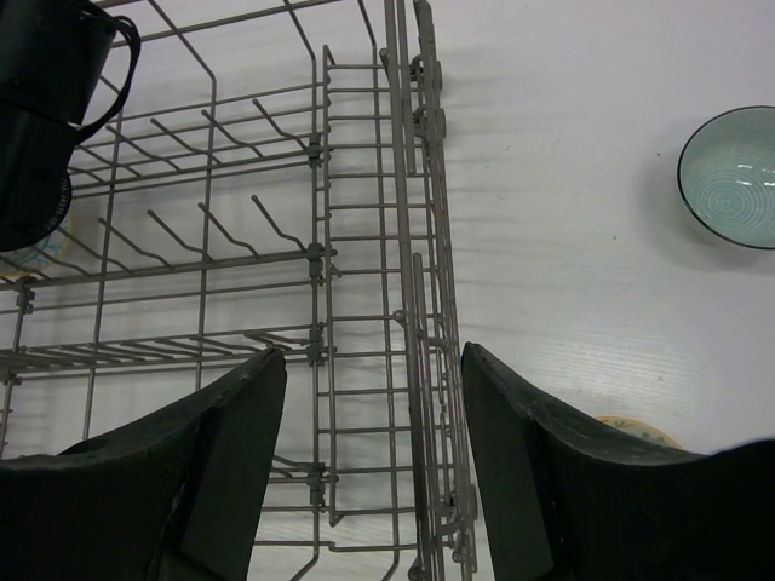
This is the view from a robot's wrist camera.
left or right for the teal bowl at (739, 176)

right

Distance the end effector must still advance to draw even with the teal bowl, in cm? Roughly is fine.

23

